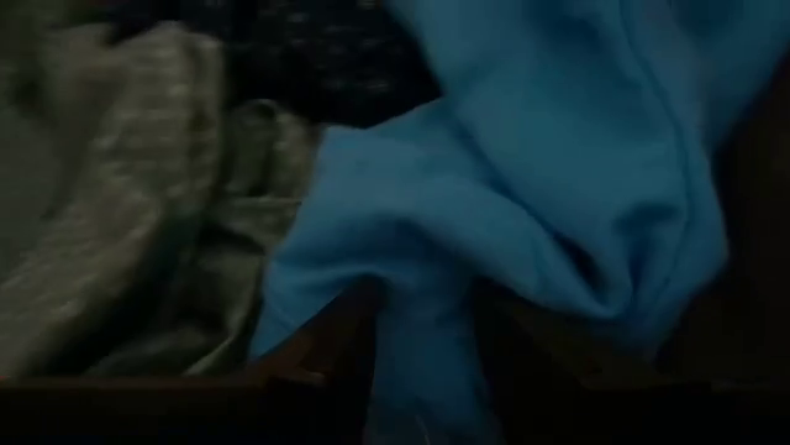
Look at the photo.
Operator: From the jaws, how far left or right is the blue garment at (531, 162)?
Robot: Right: 21mm.
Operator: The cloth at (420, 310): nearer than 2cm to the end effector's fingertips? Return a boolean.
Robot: True
